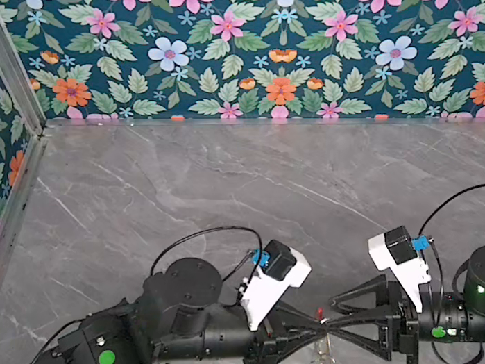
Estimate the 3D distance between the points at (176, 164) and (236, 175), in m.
0.139
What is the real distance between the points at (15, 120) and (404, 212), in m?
0.910
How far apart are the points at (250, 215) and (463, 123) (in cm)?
59.7
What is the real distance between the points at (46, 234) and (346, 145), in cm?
68.8
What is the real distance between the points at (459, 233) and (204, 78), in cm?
65.1
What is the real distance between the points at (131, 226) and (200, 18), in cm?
45.5
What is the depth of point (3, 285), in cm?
97.0
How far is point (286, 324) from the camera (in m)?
0.560
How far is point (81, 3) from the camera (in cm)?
102.1
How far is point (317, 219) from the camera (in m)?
1.068
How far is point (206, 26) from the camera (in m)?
1.069
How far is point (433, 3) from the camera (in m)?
1.032
